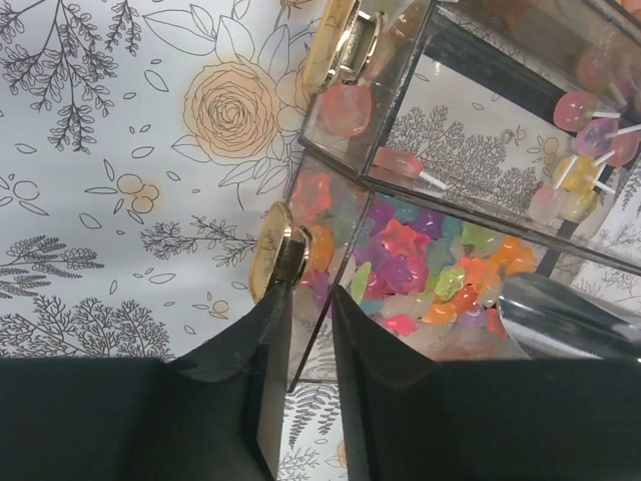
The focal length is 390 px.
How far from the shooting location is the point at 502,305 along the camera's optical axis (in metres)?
0.212

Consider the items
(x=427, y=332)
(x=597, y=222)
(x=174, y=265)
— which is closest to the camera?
(x=174, y=265)

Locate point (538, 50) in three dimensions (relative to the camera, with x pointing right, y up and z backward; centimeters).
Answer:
(11.1, 9.5, -19.1)

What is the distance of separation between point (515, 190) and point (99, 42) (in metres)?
0.217

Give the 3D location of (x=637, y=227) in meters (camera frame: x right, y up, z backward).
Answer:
(0.234, 0.012, -0.279)

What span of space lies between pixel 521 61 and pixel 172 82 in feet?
0.540

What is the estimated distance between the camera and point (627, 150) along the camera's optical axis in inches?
9.31

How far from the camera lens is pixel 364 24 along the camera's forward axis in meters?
0.130

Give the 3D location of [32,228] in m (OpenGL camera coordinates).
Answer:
(-0.111, 0.006, -0.154)

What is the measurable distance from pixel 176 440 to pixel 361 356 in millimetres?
50

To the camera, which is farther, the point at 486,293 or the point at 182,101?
the point at 486,293

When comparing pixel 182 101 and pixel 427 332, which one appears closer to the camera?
pixel 182 101

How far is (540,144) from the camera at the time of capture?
21.9cm

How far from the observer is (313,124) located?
0.557 ft

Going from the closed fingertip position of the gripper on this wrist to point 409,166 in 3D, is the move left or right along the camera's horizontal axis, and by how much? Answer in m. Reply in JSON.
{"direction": "right", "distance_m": 0.048}

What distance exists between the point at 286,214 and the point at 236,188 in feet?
0.112

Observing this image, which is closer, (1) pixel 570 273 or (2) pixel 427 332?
(2) pixel 427 332

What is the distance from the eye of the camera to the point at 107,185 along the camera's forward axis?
0.157 metres

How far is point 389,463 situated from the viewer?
0.049m

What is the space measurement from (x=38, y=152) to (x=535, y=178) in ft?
0.811

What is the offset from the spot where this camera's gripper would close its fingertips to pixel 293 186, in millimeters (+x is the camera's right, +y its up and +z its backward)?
(-7, 44, -32)

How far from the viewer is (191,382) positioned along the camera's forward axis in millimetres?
40

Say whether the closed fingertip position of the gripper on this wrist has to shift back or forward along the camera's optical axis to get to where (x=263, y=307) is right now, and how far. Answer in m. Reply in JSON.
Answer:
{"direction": "back", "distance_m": 0.035}

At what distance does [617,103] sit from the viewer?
0.713ft

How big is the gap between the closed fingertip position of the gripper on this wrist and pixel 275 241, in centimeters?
2.3

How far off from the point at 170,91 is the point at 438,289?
15.2cm

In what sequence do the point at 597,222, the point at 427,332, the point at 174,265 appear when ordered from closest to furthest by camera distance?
the point at 174,265 < the point at 427,332 < the point at 597,222
